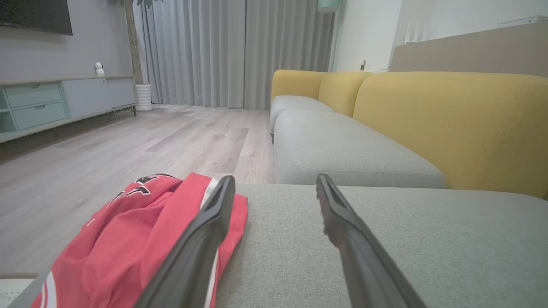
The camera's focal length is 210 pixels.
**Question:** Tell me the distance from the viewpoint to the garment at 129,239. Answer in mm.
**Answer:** Looks like 201 mm.

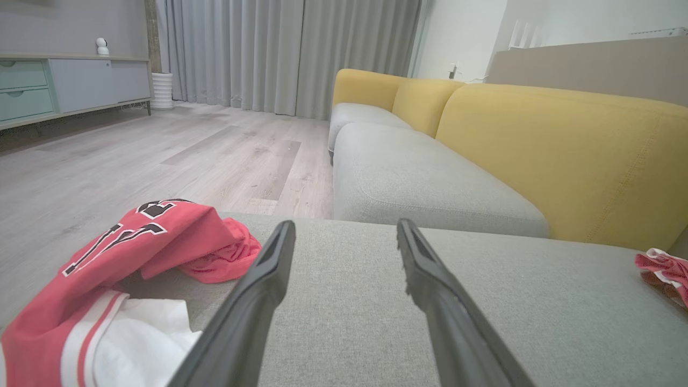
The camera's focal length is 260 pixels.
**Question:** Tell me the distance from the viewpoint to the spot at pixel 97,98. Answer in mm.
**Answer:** Looks like 1807 mm.

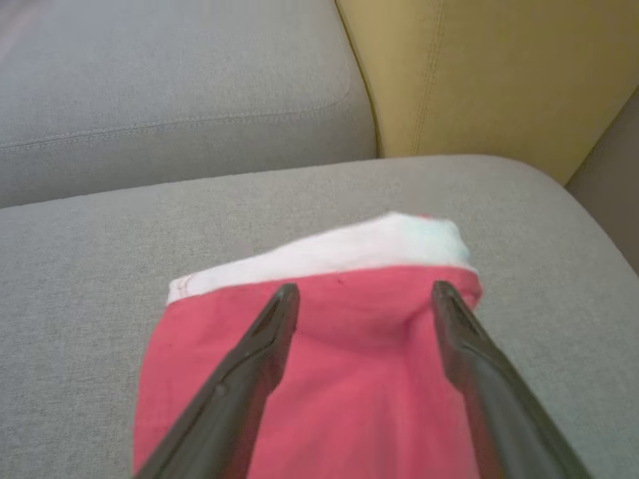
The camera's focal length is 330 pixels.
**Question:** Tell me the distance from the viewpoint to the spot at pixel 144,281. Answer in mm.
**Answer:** Looks like 237 mm.

